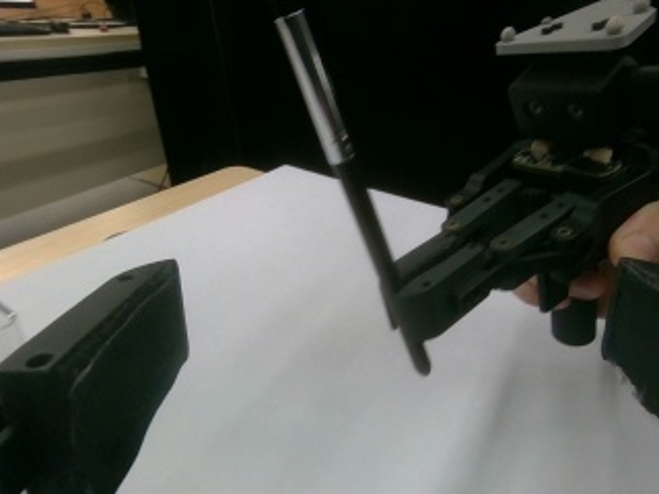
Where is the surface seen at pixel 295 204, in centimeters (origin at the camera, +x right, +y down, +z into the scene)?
(-4.0, -5.0, 53.5)

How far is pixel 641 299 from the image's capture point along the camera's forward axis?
0.256ft

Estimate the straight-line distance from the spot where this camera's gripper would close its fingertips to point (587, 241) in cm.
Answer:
9.8

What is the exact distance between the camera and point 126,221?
20.97 inches

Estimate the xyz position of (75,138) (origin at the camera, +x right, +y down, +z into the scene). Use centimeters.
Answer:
(-84.3, -35.9, 151.4)

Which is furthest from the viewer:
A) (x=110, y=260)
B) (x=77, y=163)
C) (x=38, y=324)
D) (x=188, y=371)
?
(x=77, y=163)

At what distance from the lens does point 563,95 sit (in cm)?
17.2

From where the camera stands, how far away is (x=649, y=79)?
0.526 ft

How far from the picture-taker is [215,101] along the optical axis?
55.42 inches

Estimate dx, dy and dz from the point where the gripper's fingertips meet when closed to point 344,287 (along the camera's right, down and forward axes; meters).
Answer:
(-0.001, 0.028, 0.280)

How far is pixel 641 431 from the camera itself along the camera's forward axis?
0.266m

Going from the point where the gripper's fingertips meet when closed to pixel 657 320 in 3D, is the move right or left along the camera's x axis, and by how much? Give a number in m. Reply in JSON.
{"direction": "right", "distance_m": 0.042}

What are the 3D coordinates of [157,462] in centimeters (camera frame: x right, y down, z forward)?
(-9.3, 11.7, 24.5)

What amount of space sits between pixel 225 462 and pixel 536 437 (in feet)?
0.596

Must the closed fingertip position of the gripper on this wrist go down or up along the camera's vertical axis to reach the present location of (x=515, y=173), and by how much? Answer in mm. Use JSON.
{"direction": "up", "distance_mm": 42}

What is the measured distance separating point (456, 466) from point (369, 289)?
173 mm

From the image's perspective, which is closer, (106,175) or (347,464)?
(347,464)

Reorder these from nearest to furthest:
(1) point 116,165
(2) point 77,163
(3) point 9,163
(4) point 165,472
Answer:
1. (4) point 165,472
2. (3) point 9,163
3. (2) point 77,163
4. (1) point 116,165

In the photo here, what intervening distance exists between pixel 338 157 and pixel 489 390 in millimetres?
231

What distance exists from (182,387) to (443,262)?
203mm

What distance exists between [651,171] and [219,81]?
139.4 centimetres

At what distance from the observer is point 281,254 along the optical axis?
43.8 cm

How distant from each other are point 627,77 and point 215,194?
20.20 inches

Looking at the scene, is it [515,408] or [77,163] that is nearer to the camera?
[515,408]

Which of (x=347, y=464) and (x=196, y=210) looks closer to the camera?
(x=347, y=464)

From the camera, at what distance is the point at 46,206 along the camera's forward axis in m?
1.695

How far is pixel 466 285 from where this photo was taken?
164mm
